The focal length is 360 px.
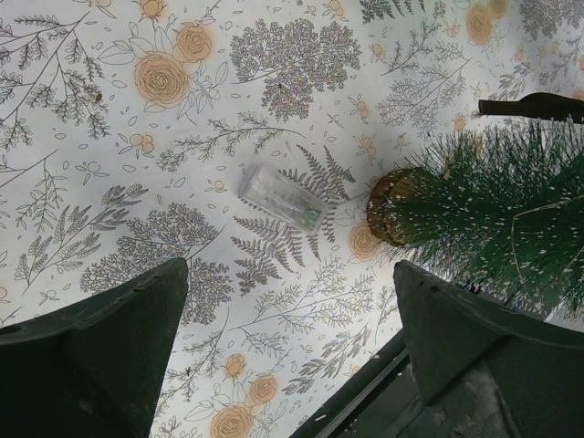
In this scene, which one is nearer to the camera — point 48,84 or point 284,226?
point 48,84

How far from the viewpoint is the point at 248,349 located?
32.2 centimetres

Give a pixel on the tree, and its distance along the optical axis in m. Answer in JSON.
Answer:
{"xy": [511, 210], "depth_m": 0.186}

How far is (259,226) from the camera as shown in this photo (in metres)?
0.318

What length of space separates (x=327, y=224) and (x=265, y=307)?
0.322ft

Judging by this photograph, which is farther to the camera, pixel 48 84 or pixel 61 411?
pixel 48 84

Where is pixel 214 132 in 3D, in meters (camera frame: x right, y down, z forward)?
(-0.065, -0.075, 0.296)

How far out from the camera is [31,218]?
24.8cm

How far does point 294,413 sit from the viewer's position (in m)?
0.347

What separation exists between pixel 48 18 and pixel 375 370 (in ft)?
1.398

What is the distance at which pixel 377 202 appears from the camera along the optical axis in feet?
1.146

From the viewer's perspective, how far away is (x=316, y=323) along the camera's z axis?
0.349 m

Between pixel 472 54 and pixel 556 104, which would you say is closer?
pixel 556 104

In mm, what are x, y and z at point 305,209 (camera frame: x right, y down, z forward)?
(11, -12, 316)

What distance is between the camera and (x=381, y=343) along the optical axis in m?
0.385

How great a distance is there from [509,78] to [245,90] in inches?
13.57

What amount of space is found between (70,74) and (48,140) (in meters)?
0.050

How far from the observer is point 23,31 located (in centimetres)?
23.9
